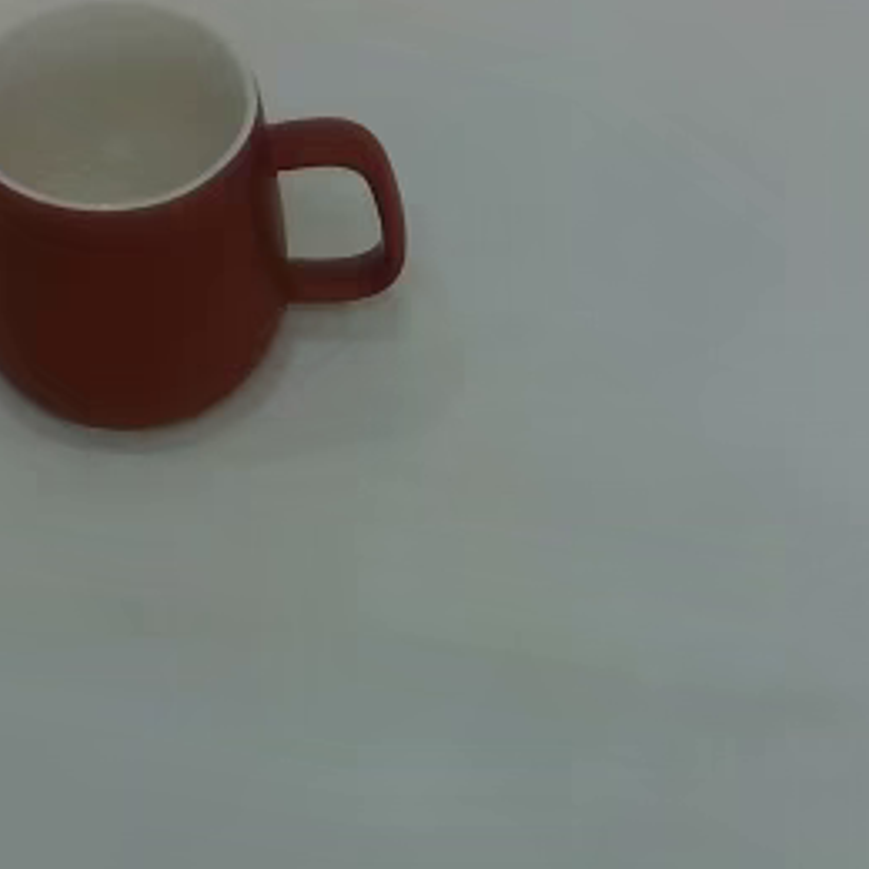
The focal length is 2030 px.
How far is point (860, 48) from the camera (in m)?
0.632
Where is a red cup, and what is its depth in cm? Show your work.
Pixel: (115, 228)
Endpoints: (25, 20), (260, 365)
Apparent size = sqrt((260 - 25)^2 + (365 - 20)^2) = 417 px
Physical size ≈ 10.8 cm
Distance from the camera = focal length * physical size / apparent size = 2030 * 10.8 / 417 = 52.6 cm
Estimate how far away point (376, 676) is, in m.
0.528
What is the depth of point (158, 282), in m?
0.520
